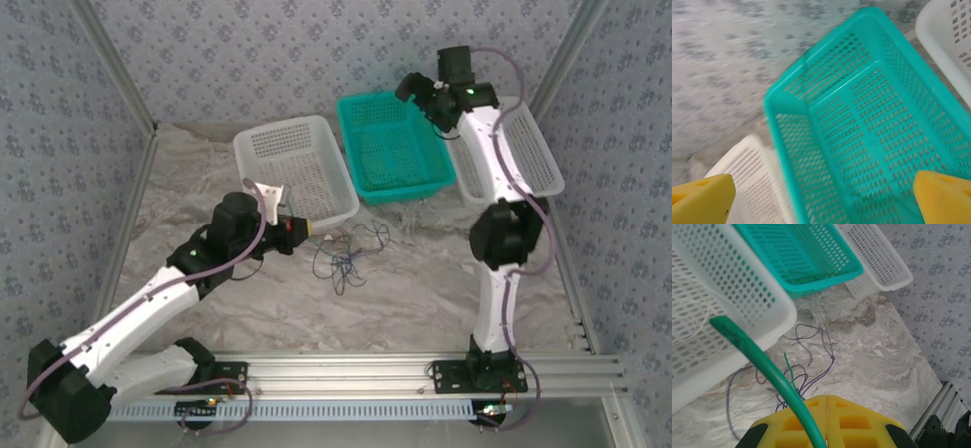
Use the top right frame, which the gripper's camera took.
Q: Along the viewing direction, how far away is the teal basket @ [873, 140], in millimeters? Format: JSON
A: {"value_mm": 335}
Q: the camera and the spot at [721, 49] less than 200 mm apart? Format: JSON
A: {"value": false}
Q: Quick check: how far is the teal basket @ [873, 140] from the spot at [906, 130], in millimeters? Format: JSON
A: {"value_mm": 60}
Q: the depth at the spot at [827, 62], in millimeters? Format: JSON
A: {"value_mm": 332}
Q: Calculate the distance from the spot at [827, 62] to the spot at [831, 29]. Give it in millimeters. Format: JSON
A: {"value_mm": 56}
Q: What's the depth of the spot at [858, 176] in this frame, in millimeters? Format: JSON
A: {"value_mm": 338}
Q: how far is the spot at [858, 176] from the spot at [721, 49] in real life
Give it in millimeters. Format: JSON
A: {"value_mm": 317}
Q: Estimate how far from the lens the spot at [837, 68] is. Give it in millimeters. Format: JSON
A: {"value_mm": 351}
